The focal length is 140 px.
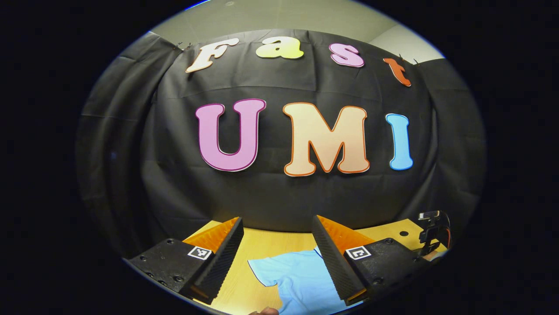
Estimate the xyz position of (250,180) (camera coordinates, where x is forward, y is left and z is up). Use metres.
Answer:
(0.520, 0.109, -0.092)

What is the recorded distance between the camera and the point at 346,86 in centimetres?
47.9

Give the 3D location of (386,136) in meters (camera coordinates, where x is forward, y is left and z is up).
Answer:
(0.443, -0.437, 0.104)

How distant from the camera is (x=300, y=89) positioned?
0.497m

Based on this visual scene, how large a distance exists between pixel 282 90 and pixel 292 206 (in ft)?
1.732

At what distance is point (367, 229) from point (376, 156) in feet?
1.276

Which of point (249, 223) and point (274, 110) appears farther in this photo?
point (249, 223)

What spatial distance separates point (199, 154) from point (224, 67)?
0.509 metres

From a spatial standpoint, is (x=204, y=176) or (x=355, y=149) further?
(x=204, y=176)

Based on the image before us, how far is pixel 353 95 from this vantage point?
47.1 centimetres

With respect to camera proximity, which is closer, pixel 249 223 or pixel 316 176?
pixel 316 176

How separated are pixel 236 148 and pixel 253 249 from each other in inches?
17.55

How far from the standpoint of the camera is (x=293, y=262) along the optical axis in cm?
33.8

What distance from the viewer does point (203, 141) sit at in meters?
0.520

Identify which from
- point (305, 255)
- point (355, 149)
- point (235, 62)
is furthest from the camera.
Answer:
point (235, 62)

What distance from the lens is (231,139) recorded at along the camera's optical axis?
51.5 centimetres

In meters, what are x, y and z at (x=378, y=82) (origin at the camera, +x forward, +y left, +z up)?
(0.448, -0.482, 0.420)

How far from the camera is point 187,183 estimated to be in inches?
21.88

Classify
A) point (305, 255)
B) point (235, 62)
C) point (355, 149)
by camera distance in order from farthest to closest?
point (235, 62) > point (355, 149) > point (305, 255)

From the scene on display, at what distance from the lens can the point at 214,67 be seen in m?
0.529

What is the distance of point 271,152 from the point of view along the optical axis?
0.501 metres

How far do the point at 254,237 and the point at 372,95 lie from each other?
2.836 ft

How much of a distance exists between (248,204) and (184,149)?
1.334 feet
